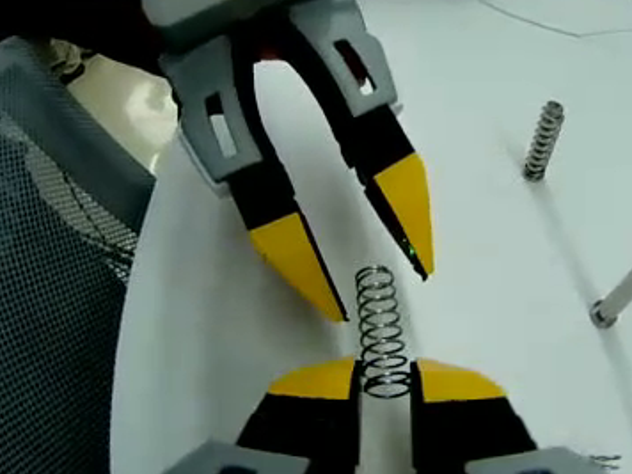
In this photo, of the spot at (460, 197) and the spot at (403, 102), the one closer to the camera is the spot at (460, 197).
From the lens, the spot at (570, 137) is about 9.3 inches away.
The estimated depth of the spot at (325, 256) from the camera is 8.3 inches.
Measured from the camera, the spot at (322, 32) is 5.3 inches away.
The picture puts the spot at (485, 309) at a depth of 6.9 inches.
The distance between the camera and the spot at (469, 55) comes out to 12.9 inches.
